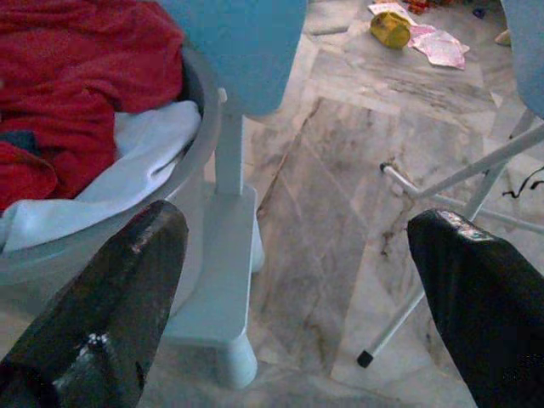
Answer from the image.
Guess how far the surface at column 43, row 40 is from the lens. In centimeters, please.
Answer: 31.5 centimeters
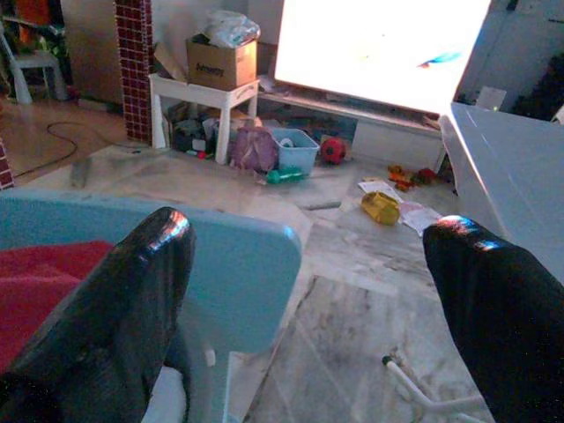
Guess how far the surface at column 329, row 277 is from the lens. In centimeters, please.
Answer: 127.4 centimeters
